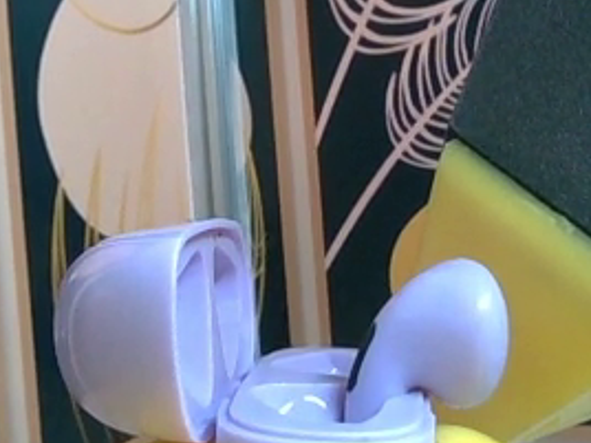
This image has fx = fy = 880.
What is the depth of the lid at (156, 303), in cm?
8.1
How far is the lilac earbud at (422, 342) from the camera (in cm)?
8.3
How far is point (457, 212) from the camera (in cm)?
10.7
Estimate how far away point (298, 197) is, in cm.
81.4
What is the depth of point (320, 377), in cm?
8.5
